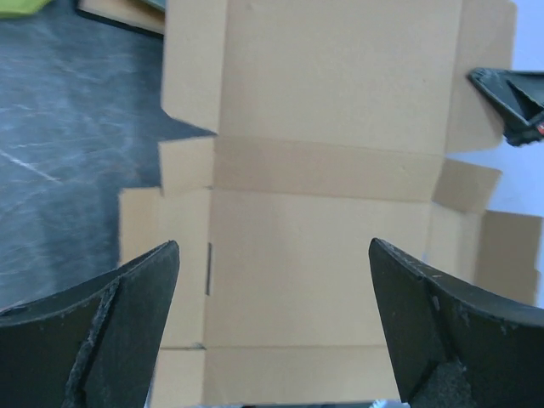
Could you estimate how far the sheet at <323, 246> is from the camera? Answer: It's roughly 36.8 cm from the lens.
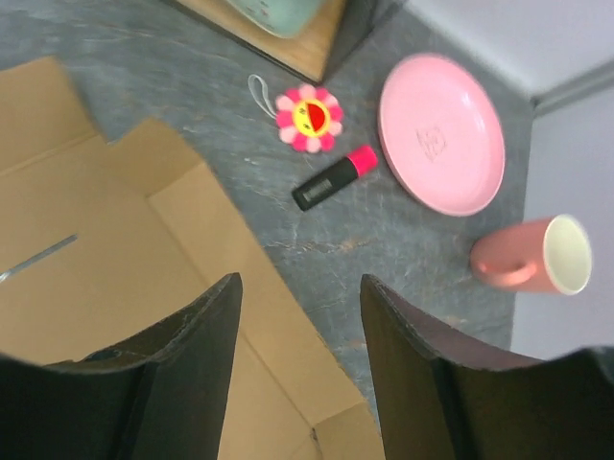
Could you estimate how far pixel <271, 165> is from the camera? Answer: It's roughly 36.6 cm from the lens.
